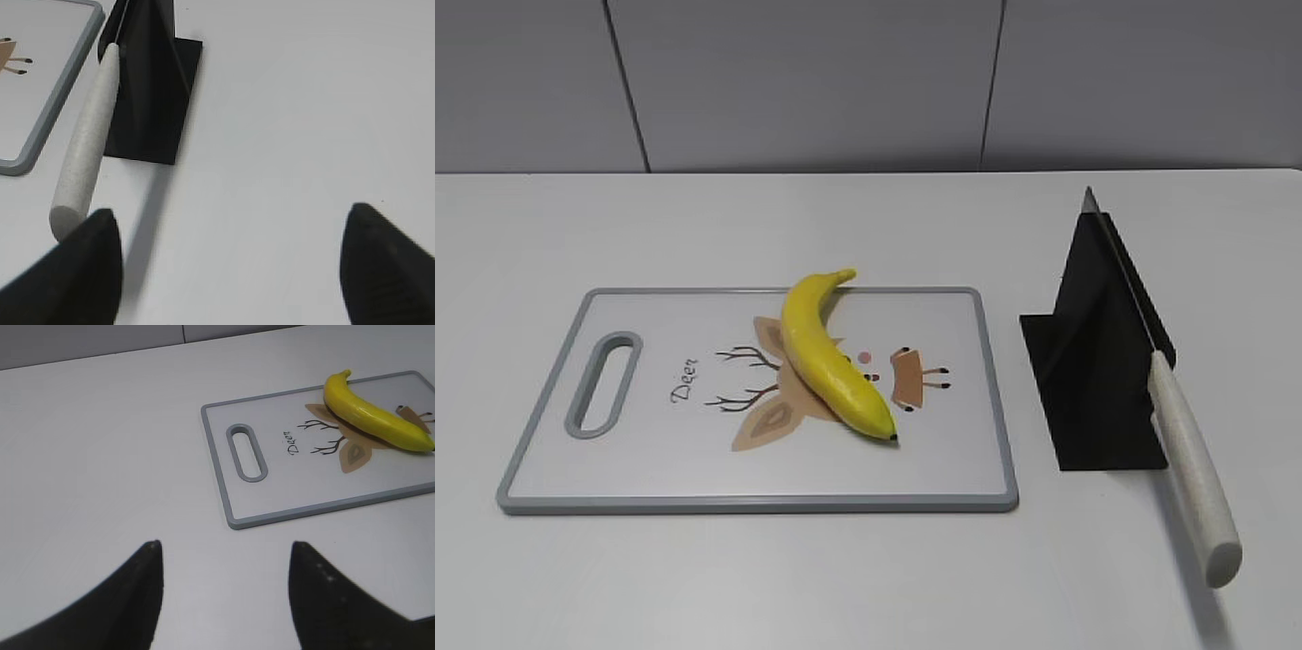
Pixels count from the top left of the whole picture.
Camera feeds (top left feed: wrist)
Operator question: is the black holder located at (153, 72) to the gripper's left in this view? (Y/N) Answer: Y.
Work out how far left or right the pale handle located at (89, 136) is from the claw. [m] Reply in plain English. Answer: In the left-right direction, the pale handle located at (89, 136) is displaced from the claw by 0.081 meters to the left.
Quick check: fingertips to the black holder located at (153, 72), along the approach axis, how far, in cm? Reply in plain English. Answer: In the pointing direction, the distance still to close between the jaws and the black holder located at (153, 72) is 30.1 centimeters.
